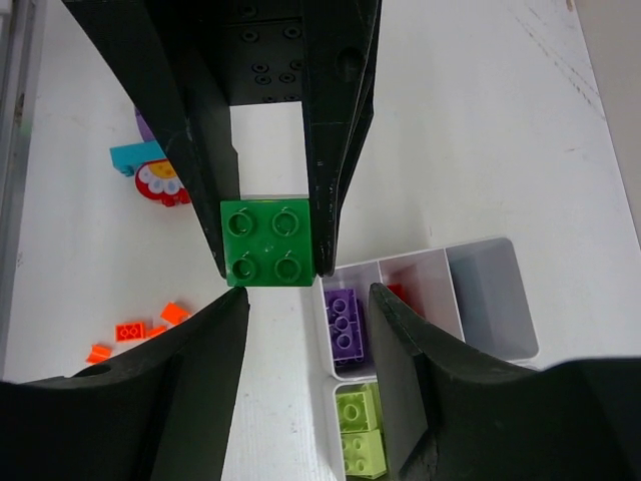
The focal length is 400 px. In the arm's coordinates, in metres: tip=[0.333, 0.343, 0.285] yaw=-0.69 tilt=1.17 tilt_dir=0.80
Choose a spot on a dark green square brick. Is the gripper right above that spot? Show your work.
Dark green square brick: pixel (265, 232)
Where the gripper would land: (269, 336)
Error right in the picture ≈ -0.017 m
Error up in the picture ≈ 0.019 m
Picture right, in the arm's axes = (cos(yaw), sin(yaw)) = (cos(-0.69), sin(-0.69)) = (0.771, -0.637)
Picture up, in the arm's axes = (-sin(yaw), cos(yaw)) = (0.637, 0.771)
Move = error right × picture right + error up × picture up = -0.017 × (0.771, -0.637) + 0.019 × (0.637, 0.771) = (-0.001, 0.025) m
Goal = tip + move = (0.333, 0.343) + (-0.001, 0.025) = (0.332, 0.368) m
Length of the move = √((-0.001)² + 0.025²) = 0.025 m
Lined up (within 0.02 m)? 0.025 ≥ 0.02, so no
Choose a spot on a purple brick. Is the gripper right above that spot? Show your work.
Purple brick: pixel (344, 308)
Where the gripper would land: (269, 336)
Error right in the picture ≈ 0.065 m
Error up in the picture ≈ 0.022 m
Picture right, in the arm's axes = (cos(yaw), sin(yaw)) = (cos(-0.69), sin(-0.69)) = (0.771, -0.637)
Picture up, in the arm's axes = (-sin(yaw), cos(yaw)) = (0.637, 0.771)
Move = error right × picture right + error up × picture up = 0.065 × (0.771, -0.637) + 0.022 × (0.637, 0.771) = (0.064, -0.024) m
Goal = tip + move = (0.333, 0.343) + (0.064, -0.024) = (0.397, 0.319) m
Length of the move = √(0.064² + (-0.024)²) = 0.068 m
Lined up (within 0.02 m)? 0.068 ≥ 0.02, so no
